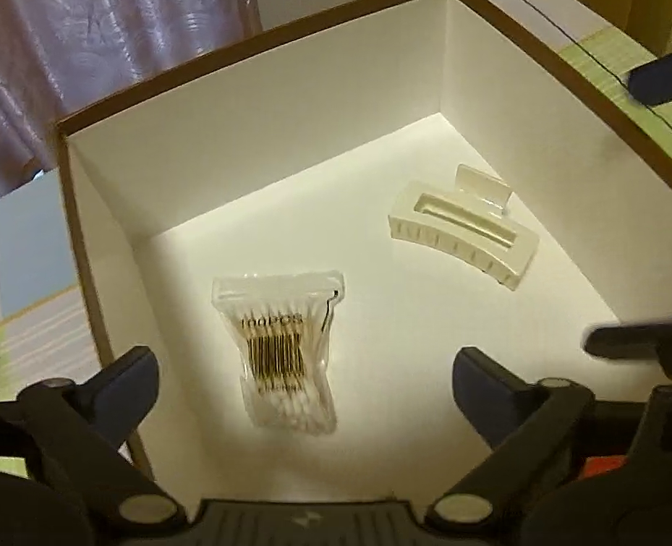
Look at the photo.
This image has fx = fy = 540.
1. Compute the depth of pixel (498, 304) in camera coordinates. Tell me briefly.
Along the camera's viewing axis, pixel (498, 304) is 29.6 centimeters out.
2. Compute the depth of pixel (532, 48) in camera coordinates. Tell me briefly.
Along the camera's viewing axis, pixel (532, 48) is 24.8 centimeters out.
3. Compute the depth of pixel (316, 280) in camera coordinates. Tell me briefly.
Along the camera's viewing axis, pixel (316, 280) is 30.4 centimeters out.
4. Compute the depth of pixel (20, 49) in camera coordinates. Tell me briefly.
Along the camera's viewing axis, pixel (20, 49) is 100.8 centimeters out.
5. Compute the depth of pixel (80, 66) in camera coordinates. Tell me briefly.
Along the camera's viewing axis, pixel (80, 66) is 113.7 centimeters out.
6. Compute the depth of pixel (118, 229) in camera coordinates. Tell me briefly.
Along the camera's viewing axis, pixel (118, 229) is 30.1 centimeters out.
